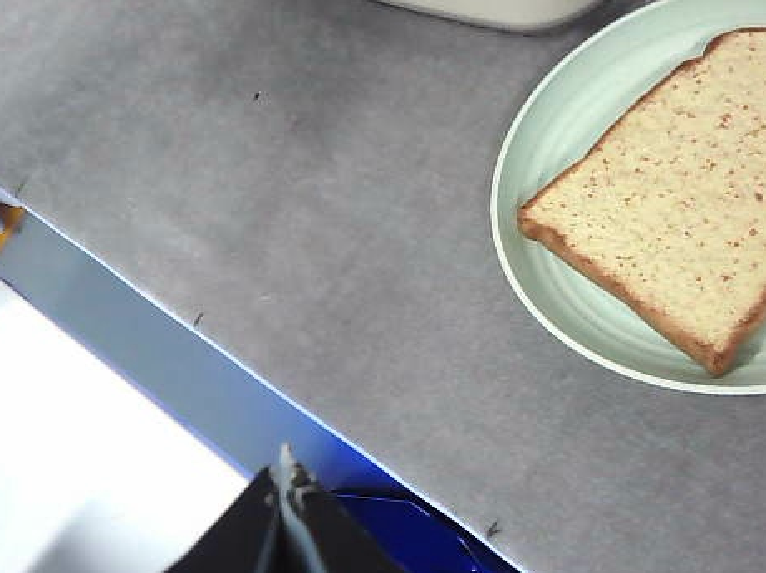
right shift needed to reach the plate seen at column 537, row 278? Yes
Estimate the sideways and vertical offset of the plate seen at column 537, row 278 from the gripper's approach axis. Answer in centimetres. Right by 12.3 cm, down by 3.0 cm
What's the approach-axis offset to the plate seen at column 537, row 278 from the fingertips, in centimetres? 23.3 cm
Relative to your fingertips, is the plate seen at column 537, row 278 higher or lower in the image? Higher
